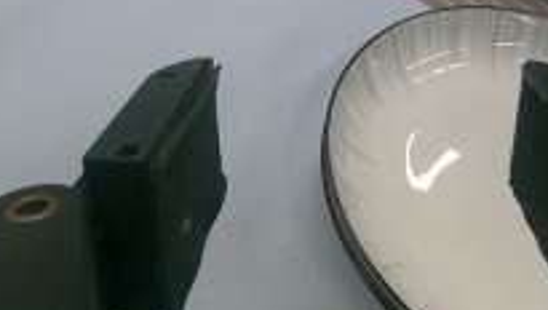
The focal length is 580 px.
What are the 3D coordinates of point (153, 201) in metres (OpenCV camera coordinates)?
(-0.015, 0.006, 0.078)

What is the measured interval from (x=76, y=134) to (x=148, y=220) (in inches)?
7.63

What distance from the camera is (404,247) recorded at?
0.224 metres

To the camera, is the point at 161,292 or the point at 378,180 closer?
the point at 161,292

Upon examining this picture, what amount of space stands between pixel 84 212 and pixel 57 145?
0.632 ft

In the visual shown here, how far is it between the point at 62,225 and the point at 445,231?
0.186 m

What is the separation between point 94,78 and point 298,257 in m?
0.128

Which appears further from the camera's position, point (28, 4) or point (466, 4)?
point (466, 4)

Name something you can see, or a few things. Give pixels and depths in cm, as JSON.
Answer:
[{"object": "plate", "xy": [434, 233], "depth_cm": 23.1}]

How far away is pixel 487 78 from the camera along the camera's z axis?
275mm

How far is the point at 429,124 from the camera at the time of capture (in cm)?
25.9

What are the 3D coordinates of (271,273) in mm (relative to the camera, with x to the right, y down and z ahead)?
(0, 46, 230)

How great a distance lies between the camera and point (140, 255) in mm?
81

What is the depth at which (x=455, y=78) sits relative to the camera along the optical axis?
273mm

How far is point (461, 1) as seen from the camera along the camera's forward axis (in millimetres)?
333

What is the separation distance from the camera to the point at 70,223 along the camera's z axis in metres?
0.074

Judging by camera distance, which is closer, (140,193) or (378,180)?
(140,193)

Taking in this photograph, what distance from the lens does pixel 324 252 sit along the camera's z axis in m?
0.236
